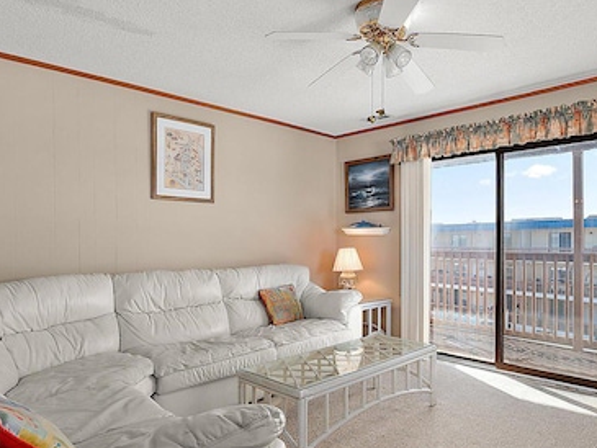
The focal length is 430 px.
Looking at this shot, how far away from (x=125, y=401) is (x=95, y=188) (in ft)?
6.56

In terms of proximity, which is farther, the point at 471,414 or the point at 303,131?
the point at 303,131

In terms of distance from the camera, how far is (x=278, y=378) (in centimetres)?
240

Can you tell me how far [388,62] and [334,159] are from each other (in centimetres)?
279

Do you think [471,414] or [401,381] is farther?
[401,381]

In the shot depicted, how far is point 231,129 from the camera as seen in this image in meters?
4.38

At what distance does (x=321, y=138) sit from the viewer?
5.16 m

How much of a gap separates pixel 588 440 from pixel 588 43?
248cm

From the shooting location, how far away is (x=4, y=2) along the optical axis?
2.56 metres

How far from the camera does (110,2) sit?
8.18 ft

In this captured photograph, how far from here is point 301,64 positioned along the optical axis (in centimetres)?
316

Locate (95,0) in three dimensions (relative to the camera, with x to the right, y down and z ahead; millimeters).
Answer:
(-1027, -1162, 2489)

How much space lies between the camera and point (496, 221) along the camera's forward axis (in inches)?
149

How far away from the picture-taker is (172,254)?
13.1 ft

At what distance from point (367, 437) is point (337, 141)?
360cm

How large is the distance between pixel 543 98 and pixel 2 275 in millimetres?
4285

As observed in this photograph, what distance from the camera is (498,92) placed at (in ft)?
11.8

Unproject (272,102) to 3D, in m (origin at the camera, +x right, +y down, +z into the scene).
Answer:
(-0.20, -1.11, 4.06)

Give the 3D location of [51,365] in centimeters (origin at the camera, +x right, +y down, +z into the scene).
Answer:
(-142, 84, 274)

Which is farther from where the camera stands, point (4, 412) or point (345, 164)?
point (345, 164)

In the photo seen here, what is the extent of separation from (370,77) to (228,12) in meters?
1.29

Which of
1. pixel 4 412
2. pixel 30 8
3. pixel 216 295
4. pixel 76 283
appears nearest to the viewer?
pixel 4 412

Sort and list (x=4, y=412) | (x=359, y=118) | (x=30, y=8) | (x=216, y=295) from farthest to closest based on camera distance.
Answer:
1. (x=359, y=118)
2. (x=216, y=295)
3. (x=30, y=8)
4. (x=4, y=412)
